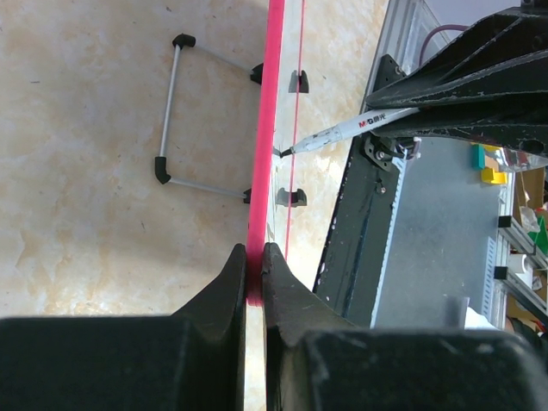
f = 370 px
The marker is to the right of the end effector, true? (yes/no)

Yes

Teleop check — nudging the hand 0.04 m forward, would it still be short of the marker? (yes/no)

Yes

